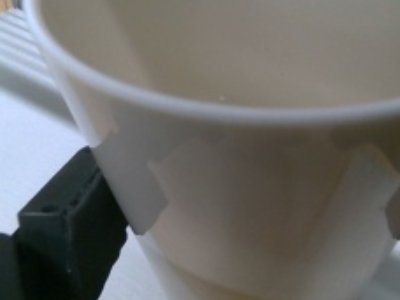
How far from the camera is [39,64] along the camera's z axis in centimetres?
25.2

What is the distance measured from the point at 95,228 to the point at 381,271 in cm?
12.4

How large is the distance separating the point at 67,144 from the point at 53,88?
0.173 feet

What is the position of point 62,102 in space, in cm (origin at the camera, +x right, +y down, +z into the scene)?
(-7.9, -2.7, 22.3)

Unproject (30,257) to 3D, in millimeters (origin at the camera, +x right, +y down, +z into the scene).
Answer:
(-29, 18, 68)

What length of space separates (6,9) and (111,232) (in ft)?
1.060

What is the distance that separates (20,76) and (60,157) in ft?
0.270

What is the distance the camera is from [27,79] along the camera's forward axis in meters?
0.239

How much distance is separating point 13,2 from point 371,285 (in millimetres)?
336

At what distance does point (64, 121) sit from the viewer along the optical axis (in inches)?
8.35

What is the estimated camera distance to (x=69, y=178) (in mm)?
77

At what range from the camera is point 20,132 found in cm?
20.6

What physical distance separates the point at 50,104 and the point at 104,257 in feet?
0.545

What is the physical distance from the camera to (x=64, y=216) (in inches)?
2.60

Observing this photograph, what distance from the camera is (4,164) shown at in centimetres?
19.0

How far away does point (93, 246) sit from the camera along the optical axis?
0.243 feet

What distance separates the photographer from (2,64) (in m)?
0.252

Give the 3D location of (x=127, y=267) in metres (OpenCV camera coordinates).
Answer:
(-0.028, 0.045, 0.151)
